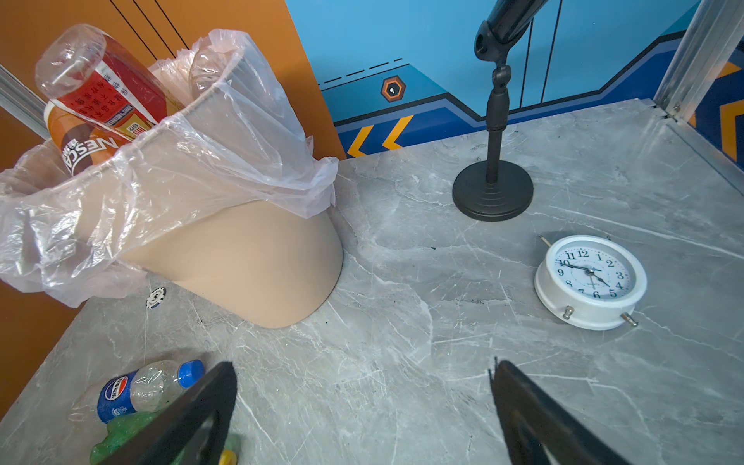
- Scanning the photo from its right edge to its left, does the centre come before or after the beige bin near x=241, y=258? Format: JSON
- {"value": "before"}
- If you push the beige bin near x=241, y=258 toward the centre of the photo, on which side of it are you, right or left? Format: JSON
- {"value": "left"}
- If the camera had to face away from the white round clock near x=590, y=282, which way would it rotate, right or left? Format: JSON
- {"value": "left"}
